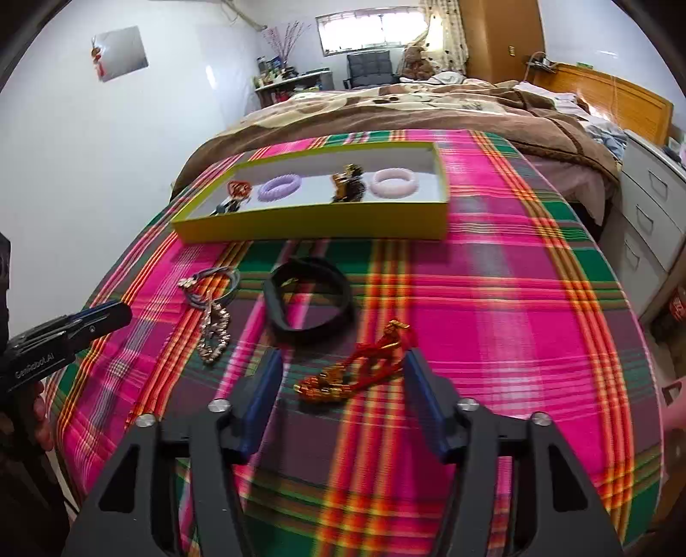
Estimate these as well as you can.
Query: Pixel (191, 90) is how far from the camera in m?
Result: It's about 1.321 metres away.
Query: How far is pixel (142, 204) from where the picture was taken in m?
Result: The camera is 1.191 metres from pixel (142, 204).
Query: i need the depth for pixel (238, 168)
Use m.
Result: That's 0.339 metres.
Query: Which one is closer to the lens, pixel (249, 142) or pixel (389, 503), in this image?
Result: Should be pixel (389, 503).
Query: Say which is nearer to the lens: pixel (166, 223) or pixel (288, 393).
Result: Going with pixel (288, 393).
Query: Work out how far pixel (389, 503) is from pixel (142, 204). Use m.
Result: Just about 1.740 metres.
